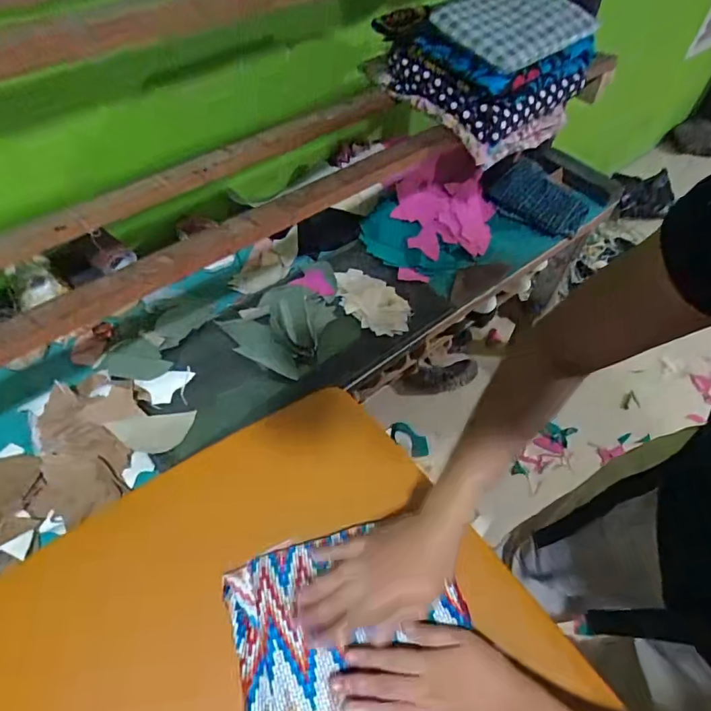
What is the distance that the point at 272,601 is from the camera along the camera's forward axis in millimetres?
459

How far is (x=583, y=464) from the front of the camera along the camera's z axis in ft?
4.408

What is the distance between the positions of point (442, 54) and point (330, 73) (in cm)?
53.9

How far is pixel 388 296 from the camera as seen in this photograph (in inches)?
32.79

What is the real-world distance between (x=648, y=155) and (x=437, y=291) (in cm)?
207.9

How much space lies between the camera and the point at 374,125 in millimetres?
1033

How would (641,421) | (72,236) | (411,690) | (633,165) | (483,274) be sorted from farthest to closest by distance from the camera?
(633,165) → (641,421) → (483,274) → (72,236) → (411,690)

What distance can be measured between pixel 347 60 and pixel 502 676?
3.854 ft

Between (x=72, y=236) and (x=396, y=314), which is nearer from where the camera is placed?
(x=72, y=236)

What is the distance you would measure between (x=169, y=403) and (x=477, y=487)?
0.486 meters

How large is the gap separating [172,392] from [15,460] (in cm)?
22.8

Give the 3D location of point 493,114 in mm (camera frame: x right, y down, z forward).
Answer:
(195, -341, 675)

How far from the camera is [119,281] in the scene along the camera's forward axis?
0.523 metres

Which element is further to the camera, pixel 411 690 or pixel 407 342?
pixel 407 342

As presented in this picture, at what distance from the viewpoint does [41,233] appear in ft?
1.933

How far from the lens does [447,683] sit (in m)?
0.397

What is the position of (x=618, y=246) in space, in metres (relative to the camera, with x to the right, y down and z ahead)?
(0.994, -0.414, 1.806)

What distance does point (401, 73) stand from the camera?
758 millimetres

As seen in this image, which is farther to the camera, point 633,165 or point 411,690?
point 633,165

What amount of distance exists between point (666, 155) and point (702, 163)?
0.615ft

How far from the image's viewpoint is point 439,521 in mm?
430

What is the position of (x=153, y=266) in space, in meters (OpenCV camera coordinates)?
(-0.232, -0.102, 0.548)

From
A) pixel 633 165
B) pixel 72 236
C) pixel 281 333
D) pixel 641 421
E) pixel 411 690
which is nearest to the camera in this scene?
pixel 411 690
